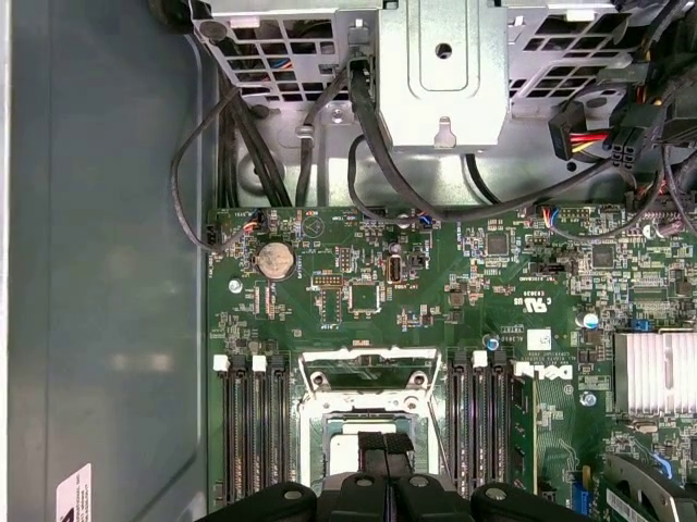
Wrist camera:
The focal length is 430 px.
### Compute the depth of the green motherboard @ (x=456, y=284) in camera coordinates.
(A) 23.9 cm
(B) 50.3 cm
(A) 23.9 cm

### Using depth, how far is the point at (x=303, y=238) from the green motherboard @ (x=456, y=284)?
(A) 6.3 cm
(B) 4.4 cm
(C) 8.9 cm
(C) 8.9 cm

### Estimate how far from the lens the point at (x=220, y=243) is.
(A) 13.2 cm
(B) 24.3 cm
(B) 24.3 cm

